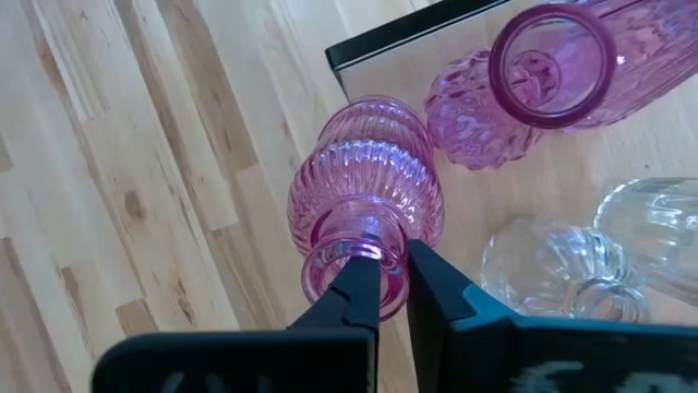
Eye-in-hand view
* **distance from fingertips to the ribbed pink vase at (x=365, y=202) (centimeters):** 1.9
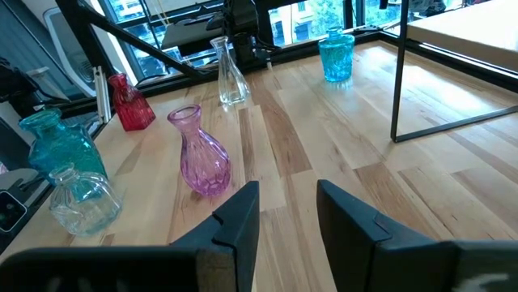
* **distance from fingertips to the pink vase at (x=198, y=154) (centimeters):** 21.2
